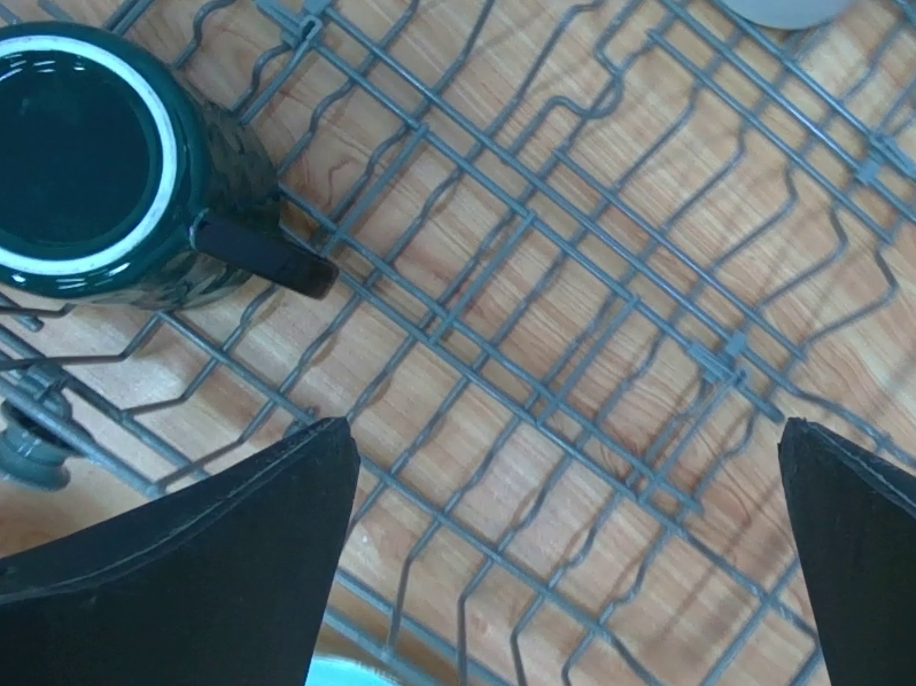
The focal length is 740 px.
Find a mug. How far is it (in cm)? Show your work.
Pixel: (98, 184)
Opposite edges: (112, 303), (136, 46)
Span in pixels = √((136 - 112)² + (303 - 46)²) = 258 px
Physical span ≈ 7.7 cm
Depth = focal length × physical span / span in pixels = 740 × 7.7 / 258 = 22.1 cm
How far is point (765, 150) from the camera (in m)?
0.347
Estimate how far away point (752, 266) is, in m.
0.349
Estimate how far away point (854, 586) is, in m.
0.110
